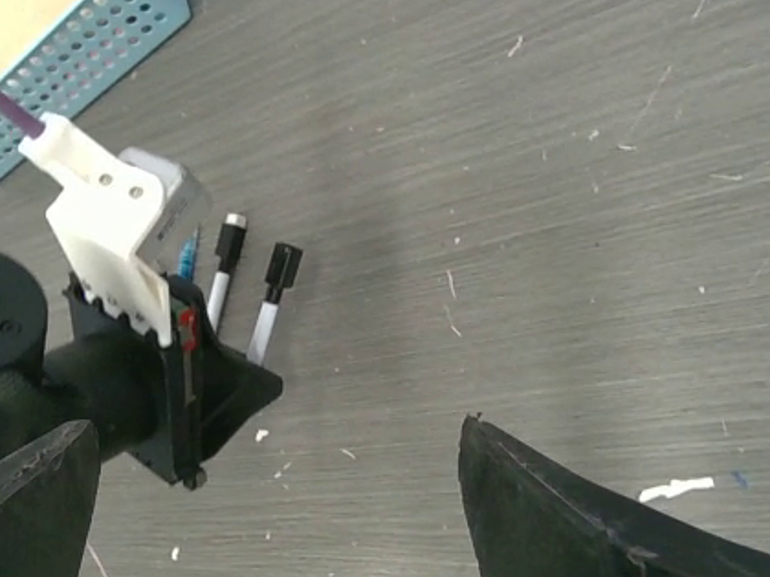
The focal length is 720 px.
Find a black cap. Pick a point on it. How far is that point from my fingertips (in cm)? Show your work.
Where the fingertips would meet: at (271, 429), depth: about 14.9 cm
Black cap: at (285, 257), depth: about 42.8 cm
Forward = object depth - fingertip depth = 42.8 - 14.9 = 27.9 cm
Right of the fingertips: about 0.4 cm
Down from the fingertips: about -6.9 cm
Straight-line distance = sqrt(forward^2 + right^2 + down^2) = sqrt(27.9^2 + 0.4^2 + (-6.9)^2) = 28.7 cm
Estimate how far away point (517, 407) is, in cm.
36.9
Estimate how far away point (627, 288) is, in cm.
34.6
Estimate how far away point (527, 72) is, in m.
0.390
